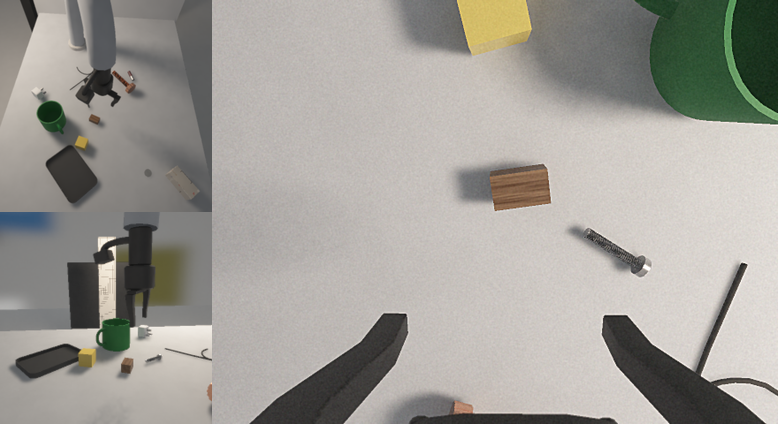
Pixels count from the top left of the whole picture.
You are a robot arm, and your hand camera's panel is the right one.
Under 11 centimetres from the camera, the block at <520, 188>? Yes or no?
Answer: No.
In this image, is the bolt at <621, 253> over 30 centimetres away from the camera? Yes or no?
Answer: No.
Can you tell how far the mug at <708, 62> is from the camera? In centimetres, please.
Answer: Roughly 17.4 centimetres.
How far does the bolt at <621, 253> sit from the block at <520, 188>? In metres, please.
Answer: approx 0.090 metres
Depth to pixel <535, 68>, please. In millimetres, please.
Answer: Somewhere near 238 millimetres.
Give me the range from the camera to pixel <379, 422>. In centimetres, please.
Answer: The camera is 31.6 centimetres from pixel <379, 422>.
